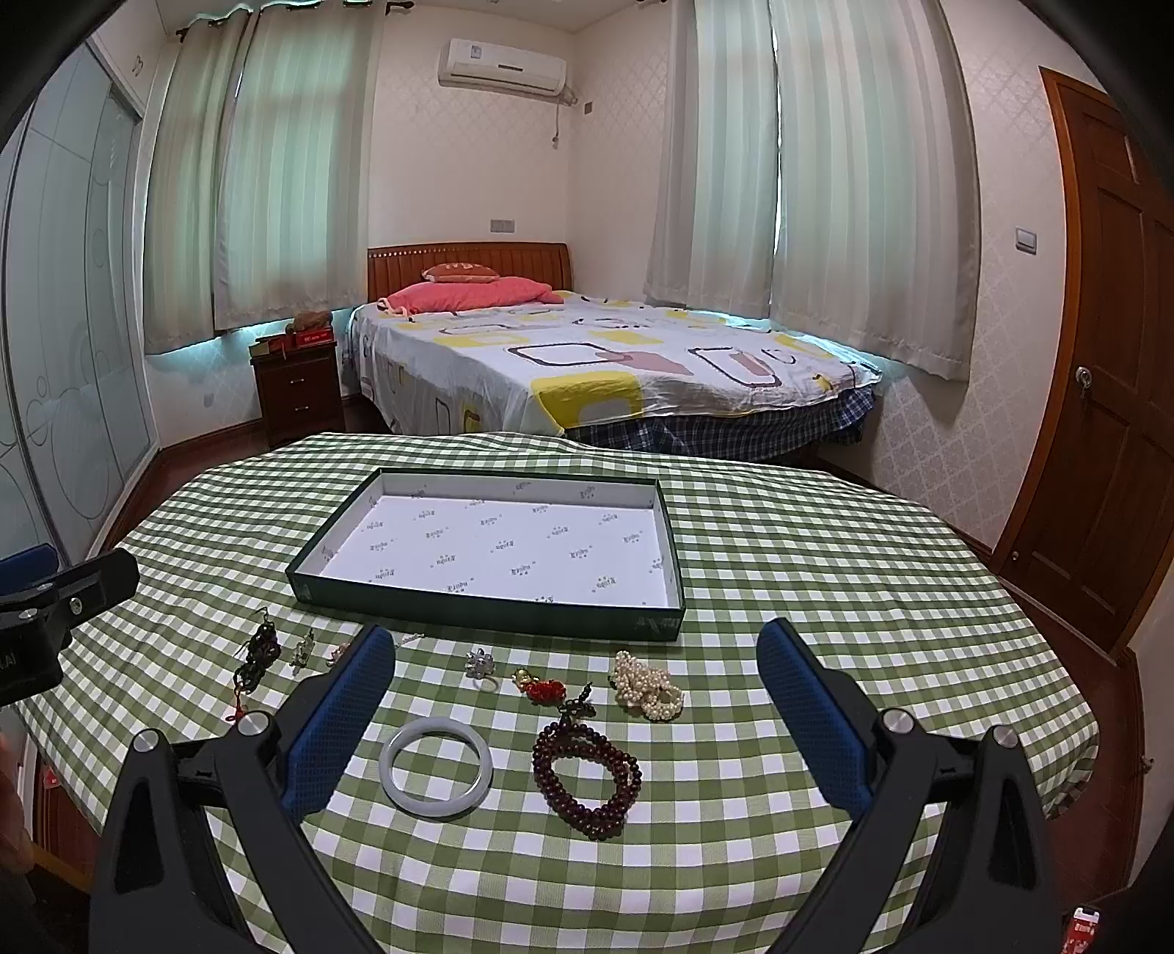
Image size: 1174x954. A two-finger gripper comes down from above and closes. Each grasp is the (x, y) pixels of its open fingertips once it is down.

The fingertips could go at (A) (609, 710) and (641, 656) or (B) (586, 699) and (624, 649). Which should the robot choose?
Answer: A

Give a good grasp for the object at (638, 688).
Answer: [[626, 718], [660, 663]]

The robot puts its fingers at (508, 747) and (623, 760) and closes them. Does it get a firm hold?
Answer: No

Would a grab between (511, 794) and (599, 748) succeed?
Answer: No

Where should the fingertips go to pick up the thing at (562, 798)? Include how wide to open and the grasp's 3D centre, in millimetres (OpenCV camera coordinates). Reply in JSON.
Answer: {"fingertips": [[508, 778], [623, 729]], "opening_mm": 78, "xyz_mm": [-3, 150, 240]}

